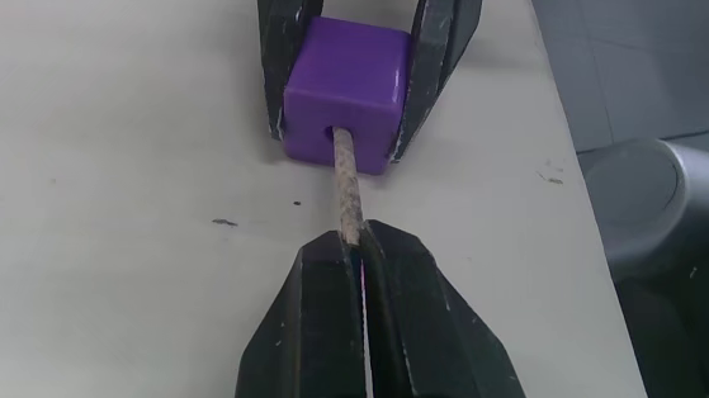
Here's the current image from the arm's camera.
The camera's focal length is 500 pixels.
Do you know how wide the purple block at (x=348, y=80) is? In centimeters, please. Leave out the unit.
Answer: 2.9
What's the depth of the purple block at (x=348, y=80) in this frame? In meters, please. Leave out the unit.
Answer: 0.125
